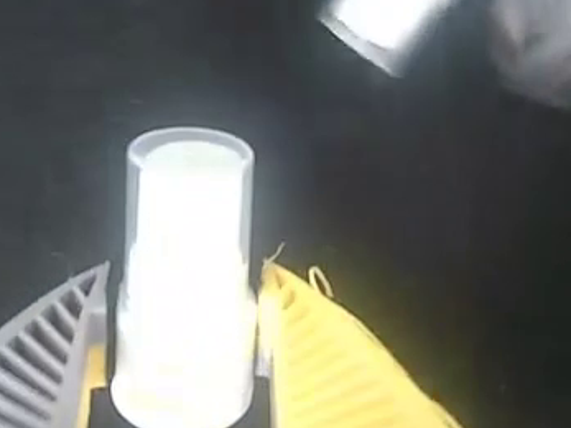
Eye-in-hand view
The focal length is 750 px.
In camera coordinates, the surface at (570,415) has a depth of 21.5cm.
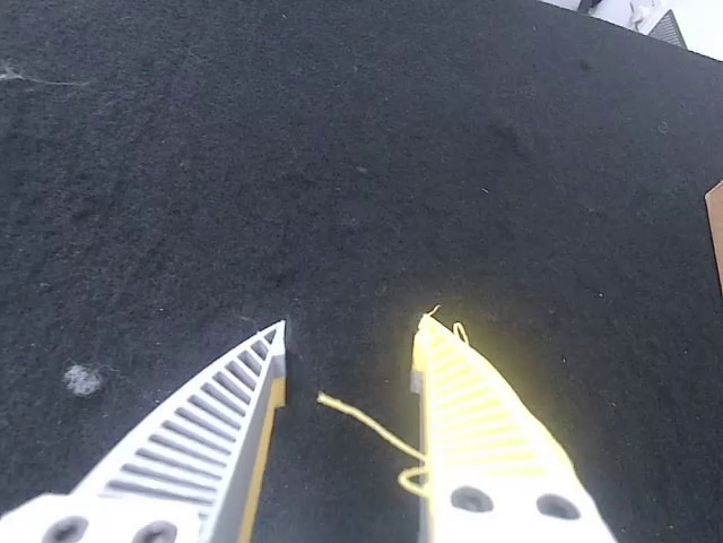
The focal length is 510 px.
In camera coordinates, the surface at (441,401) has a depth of 10.6cm.
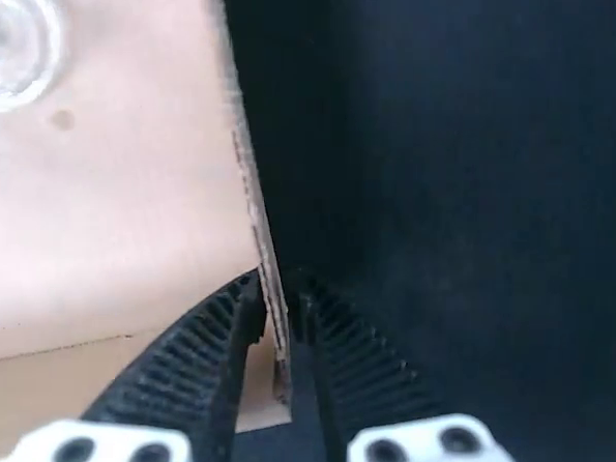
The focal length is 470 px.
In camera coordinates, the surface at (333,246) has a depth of 14.9cm.
